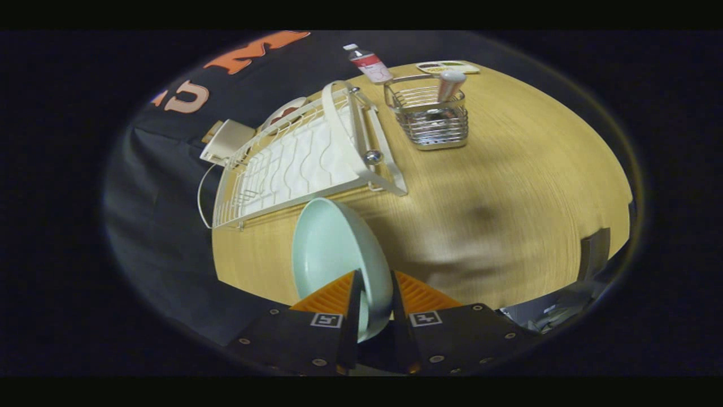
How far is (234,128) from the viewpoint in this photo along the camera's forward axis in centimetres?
47.2

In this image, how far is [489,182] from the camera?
167 mm

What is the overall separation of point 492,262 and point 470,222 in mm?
54

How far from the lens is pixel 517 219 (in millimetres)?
143

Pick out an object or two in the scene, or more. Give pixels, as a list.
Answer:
- chrome wire basket (432,121)
- pale green round ceramic plate (332,254)
- wooden desk (526,186)

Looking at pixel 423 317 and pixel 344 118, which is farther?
pixel 344 118

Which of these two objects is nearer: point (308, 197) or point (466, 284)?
point (466, 284)

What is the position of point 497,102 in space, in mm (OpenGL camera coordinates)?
(192, 184, -172)

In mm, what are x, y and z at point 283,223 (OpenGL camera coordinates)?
(-150, -26, -306)

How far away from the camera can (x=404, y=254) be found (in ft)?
0.64

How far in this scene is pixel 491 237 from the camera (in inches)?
6.06

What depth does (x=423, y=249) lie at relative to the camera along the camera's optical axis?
0.19 meters

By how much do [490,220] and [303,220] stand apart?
21.8 centimetres

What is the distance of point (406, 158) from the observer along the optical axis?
0.22 m

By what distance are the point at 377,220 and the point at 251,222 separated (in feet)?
1.02

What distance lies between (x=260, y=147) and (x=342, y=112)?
0.30m

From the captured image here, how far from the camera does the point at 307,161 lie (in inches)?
12.26

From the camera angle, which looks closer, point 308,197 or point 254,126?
point 308,197
